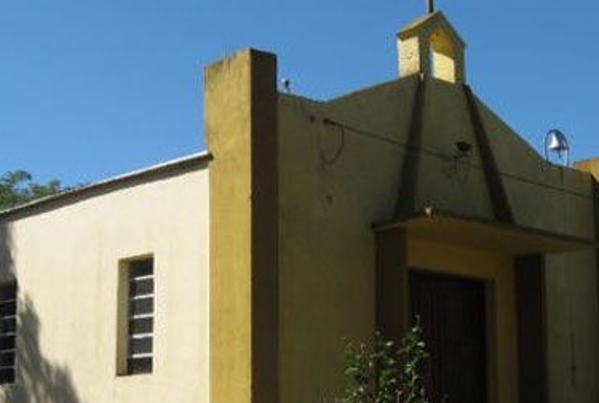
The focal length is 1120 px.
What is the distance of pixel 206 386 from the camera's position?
14.0 metres

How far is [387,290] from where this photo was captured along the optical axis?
15.2 m

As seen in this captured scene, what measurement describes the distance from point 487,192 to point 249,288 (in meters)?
5.63

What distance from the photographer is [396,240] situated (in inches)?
605

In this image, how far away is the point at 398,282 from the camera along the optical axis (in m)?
15.1

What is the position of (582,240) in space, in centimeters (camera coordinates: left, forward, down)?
(-423, 1717, 59)

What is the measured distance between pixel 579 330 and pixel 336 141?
20.8 feet

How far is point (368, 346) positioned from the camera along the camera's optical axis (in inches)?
588

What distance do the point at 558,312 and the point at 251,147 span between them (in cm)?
719

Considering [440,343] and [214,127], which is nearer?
[214,127]

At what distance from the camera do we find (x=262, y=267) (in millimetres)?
13579

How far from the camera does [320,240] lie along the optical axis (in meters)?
14.7

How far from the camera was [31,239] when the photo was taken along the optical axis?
57.6ft

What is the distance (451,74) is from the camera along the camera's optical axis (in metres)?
18.0

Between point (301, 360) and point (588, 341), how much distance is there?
7026 millimetres

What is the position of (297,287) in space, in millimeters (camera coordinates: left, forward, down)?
(23, 14250, 1081)

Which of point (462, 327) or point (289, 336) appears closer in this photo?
point (289, 336)

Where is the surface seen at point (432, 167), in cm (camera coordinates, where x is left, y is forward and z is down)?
(-194, 1667, -51)

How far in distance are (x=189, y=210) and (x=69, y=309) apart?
3.02 m

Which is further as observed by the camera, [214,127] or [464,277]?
[464,277]

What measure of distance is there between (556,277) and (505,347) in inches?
67.3
